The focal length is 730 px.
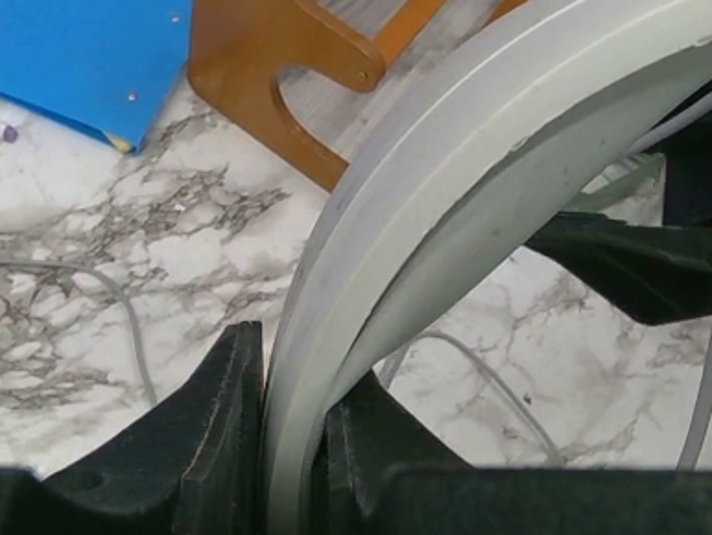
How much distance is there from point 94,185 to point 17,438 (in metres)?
0.200

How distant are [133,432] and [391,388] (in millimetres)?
491

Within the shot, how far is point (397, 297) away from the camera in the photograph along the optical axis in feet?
0.346

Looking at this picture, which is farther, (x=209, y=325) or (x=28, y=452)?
(x=209, y=325)

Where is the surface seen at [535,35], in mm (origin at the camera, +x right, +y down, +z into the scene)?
(26, -34, 107)

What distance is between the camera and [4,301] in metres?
0.516

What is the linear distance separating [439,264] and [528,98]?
0.027 metres

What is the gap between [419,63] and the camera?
2.255 feet

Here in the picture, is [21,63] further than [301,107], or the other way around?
[301,107]

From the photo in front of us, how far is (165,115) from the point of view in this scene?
23.68 inches

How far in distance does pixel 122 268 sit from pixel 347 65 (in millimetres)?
230

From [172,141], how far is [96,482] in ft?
1.827

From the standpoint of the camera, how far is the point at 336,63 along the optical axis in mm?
483

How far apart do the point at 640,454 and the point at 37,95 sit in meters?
0.571

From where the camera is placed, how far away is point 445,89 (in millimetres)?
111

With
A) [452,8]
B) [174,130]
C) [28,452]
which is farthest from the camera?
[452,8]

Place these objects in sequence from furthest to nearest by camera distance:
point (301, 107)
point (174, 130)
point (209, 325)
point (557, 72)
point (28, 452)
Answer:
point (301, 107) > point (174, 130) > point (209, 325) > point (28, 452) > point (557, 72)

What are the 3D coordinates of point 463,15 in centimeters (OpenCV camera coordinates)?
(10.8, -25.3, 72.3)

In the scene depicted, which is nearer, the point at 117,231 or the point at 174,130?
the point at 117,231

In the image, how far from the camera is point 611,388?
61.9cm

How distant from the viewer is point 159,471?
2.93 inches

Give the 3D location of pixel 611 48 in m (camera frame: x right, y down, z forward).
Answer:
(0.034, -0.029, 0.096)

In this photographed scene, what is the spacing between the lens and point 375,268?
100 millimetres
